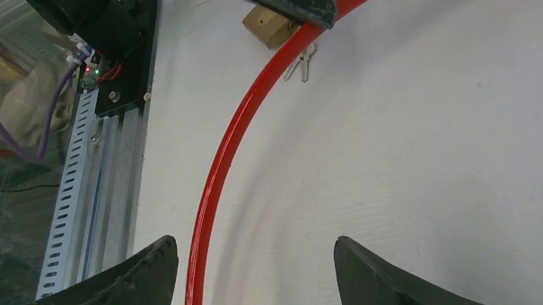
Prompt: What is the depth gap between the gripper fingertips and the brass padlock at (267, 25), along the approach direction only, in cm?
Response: roughly 26.5 cm

